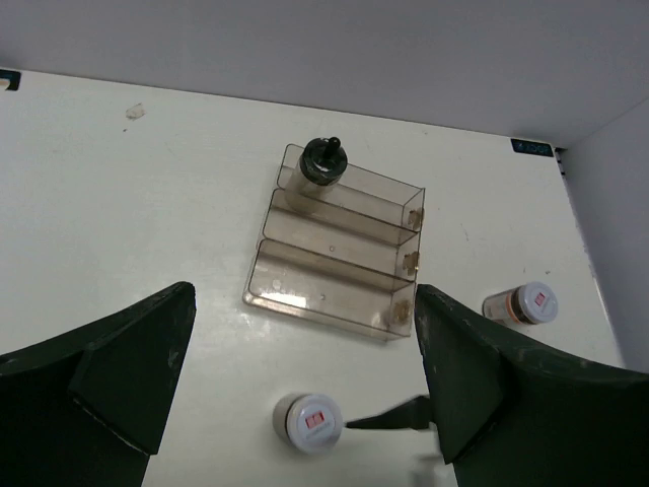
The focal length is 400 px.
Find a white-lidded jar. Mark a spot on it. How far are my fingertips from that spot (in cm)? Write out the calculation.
Where the fingertips would meet: at (302, 292), depth ≈ 14.9 cm
White-lidded jar: at (530, 303), depth ≈ 57.4 cm
Forward = object depth - fingertip depth = 57.4 - 14.9 = 42.5 cm
Right of the fingertips ≈ 31.6 cm
Down from the fingertips ≈ 6.5 cm
Total distance = √(forward² + right² + down²) = √(42.5² + 31.6² + 6.5²) = 53.4 cm
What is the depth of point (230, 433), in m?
0.49
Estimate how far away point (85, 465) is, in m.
0.08
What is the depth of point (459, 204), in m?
0.72
